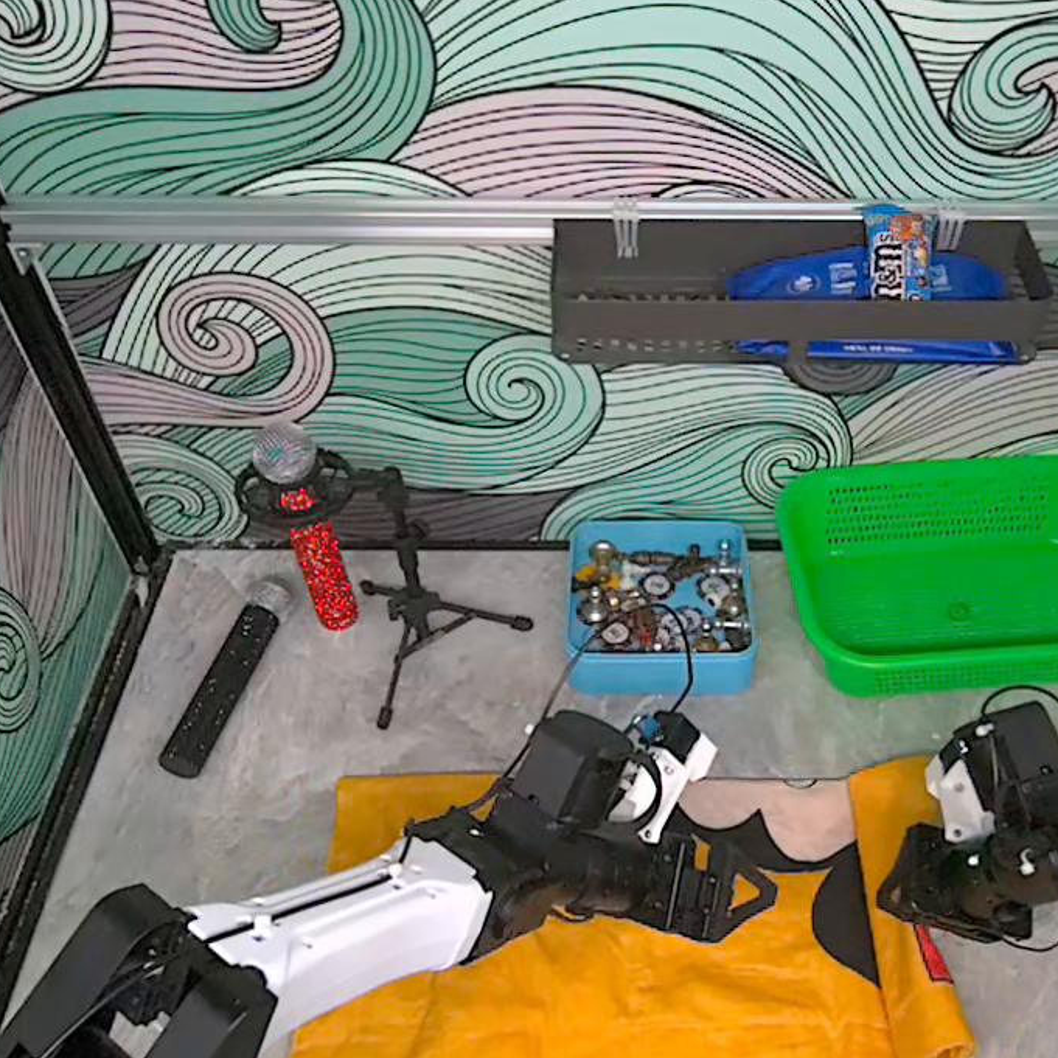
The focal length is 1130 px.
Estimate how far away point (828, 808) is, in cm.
101.3
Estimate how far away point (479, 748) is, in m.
1.075
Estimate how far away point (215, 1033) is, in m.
0.450
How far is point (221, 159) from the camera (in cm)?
95.8
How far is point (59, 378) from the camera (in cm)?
107.7
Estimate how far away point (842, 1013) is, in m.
0.895
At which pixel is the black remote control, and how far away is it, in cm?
(247, 639), 110.8 cm
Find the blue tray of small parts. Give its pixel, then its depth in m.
(656, 608), 1.174 m
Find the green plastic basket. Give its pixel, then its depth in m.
(917, 577), 1.202 m
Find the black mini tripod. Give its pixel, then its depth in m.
(412, 603), 1.088 m
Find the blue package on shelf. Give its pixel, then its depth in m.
(900, 258), 0.914 m
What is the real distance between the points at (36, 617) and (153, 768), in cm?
18.7
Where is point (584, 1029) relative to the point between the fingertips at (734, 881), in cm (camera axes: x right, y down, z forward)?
-11.4, 12.3, 3.2
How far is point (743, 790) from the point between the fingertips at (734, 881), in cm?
18.1
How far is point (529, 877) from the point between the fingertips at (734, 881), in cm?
24.2
